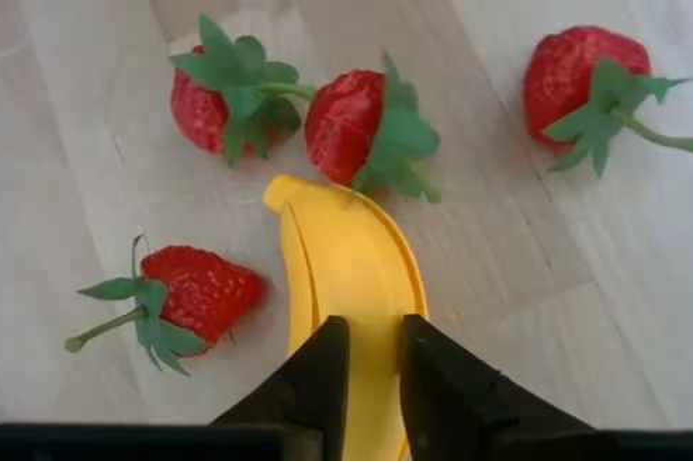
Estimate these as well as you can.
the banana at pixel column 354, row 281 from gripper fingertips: 2.0 cm
